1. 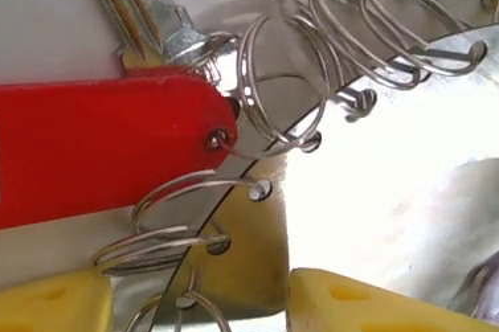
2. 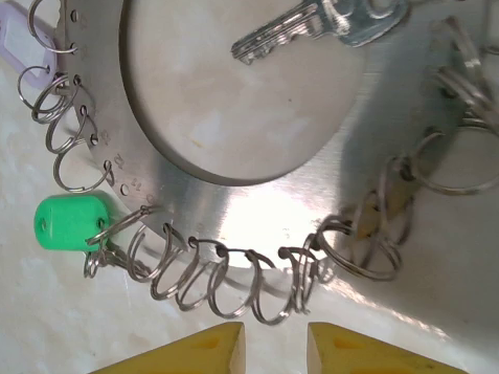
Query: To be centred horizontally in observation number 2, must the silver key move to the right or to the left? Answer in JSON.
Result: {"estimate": "left"}
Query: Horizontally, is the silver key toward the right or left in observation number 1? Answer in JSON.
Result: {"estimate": "left"}
